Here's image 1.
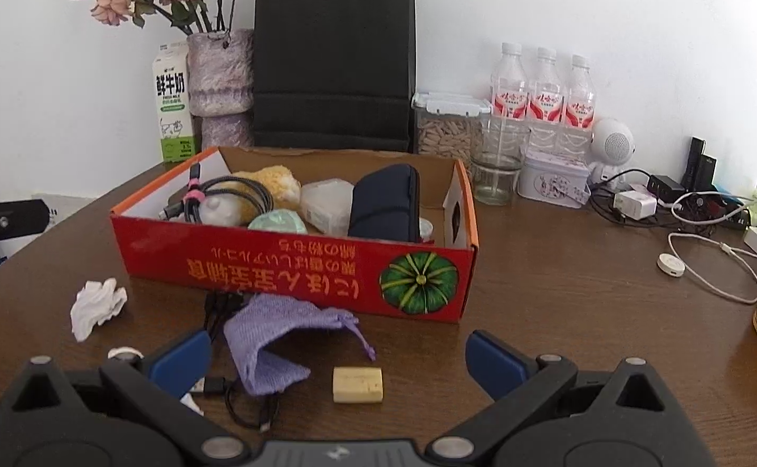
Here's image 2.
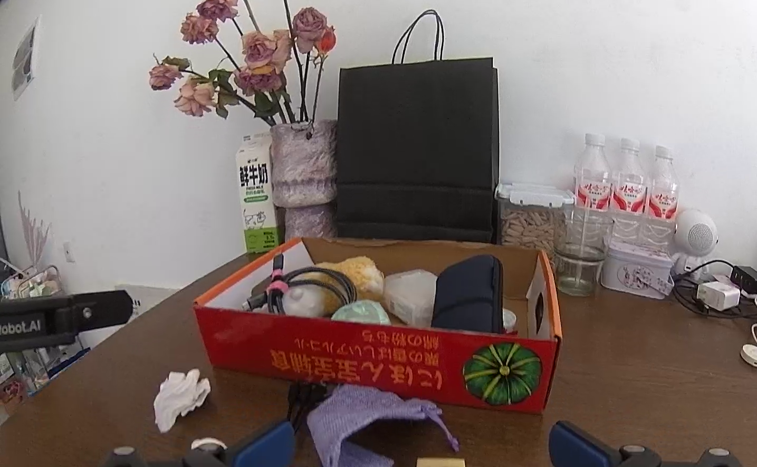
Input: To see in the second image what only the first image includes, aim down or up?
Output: down
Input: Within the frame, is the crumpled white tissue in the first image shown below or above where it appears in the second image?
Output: above
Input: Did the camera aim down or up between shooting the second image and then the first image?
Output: down
